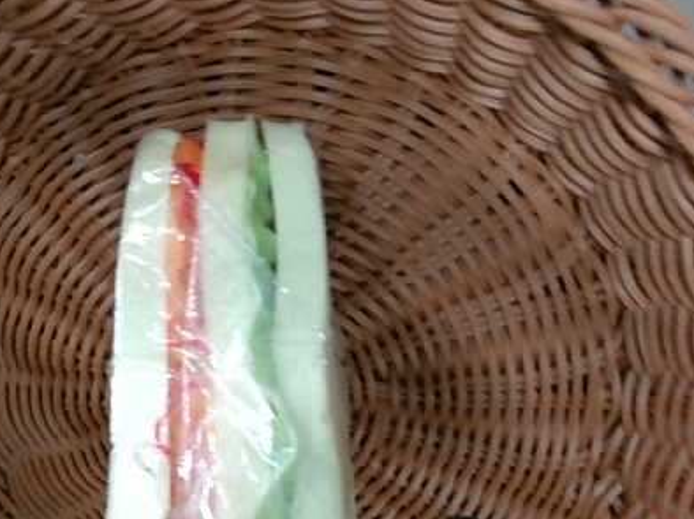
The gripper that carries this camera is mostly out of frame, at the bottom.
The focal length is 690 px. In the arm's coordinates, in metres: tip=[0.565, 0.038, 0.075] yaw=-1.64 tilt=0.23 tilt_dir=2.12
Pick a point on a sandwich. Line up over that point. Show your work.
Sandwich: at (226, 428)
Going straight down, the gripper lands at: (238, 497)
Gap right in the picture ≈ 0.002 m
Gap up in the picture ≈ 0.026 m
Picture right, in the arm's axes = (cos(yaw), sin(yaw)) = (cos(-1.64), sin(-1.64)) = (-0.069, -0.998)
Picture up, in the arm's axes = (-sin(yaw), cos(yaw)) = (0.998, -0.069)
Move = gap right * picture right + gap up * picture up = 0.002 * (-0.069, -0.998) + 0.026 * (0.998, -0.069) = (0.026, -0.004) m
Goal = tip + move = (0.565, 0.038) + (0.026, -0.004) = (0.591, 0.034) m
Distance to move = sqrt(0.026^2 + (-0.004)^2) = 0.026 m
Lined up already (within 0.02 m)? 0.026 >= 0.02, so no
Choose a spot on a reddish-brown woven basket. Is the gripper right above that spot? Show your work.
Reddish-brown woven basket: at (568, 252)
Going straight down, the gripper lands at: (238, 497)
Gap right in the picture ≈ 0.083 m
Gap up in the picture ≈ 0.047 m
Picture right, in the arm's axes = (cos(yaw), sin(yaw)) = (cos(-1.64), sin(-1.64)) = (-0.069, -0.998)
Picture up, in the arm's axes = (-sin(yaw), cos(yaw)) = (0.998, -0.069)
Move = gap right * picture right + gap up * picture up = 0.083 * (-0.069, -0.998) + 0.047 * (0.998, -0.069) = (0.041, -0.086) m
Goal = tip + move = (0.565, 0.038) + (0.041, -0.086) = (0.606, -0.048) m
Distance to move = sqrt(0.041^2 + (-0.086)^2) = 0.095 m
Lined up (within 0.02 m)? 0.095 >= 0.02, so no
